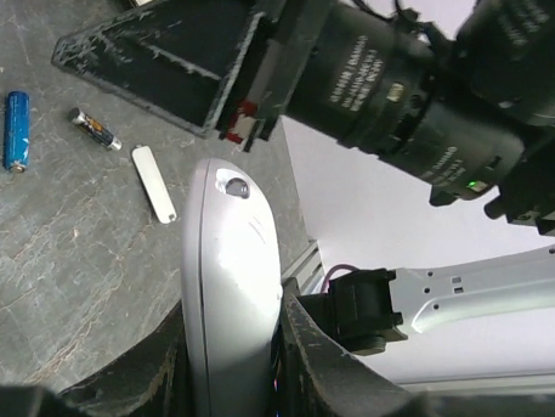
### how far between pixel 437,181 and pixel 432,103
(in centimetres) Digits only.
4.0

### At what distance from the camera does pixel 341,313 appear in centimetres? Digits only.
51.9

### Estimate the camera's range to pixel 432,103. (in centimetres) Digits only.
21.0

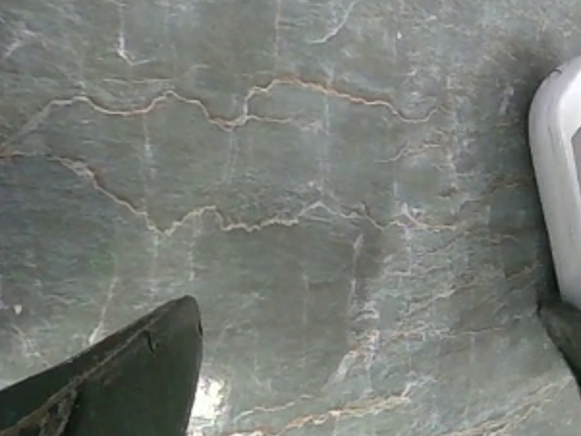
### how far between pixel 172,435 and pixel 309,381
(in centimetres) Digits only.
8.0

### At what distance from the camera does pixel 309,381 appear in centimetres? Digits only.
21.3

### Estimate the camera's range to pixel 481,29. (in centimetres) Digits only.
23.2

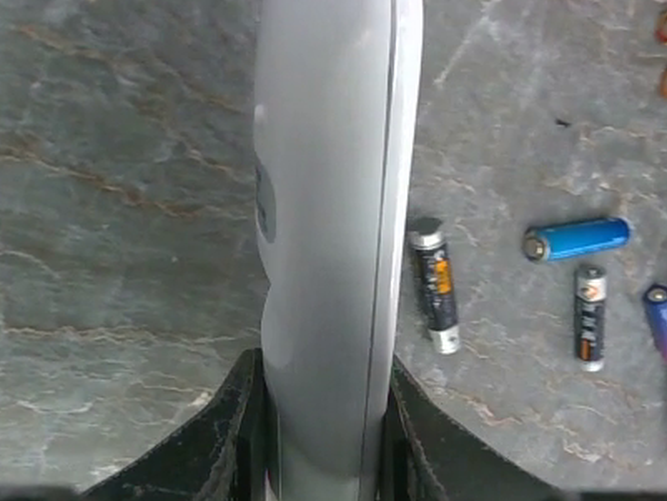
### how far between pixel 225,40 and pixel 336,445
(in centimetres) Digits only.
8.3

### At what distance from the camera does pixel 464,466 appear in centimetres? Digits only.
8.3

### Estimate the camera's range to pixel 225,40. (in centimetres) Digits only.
13.5

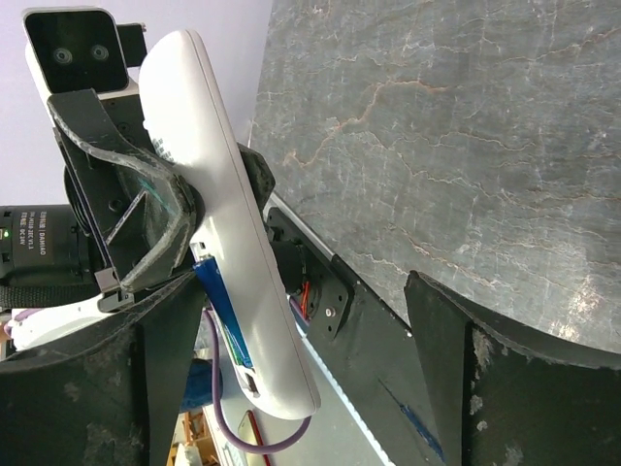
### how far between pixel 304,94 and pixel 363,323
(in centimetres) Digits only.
27.5

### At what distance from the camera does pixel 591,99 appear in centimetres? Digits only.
20.0

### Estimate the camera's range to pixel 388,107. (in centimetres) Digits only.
33.3

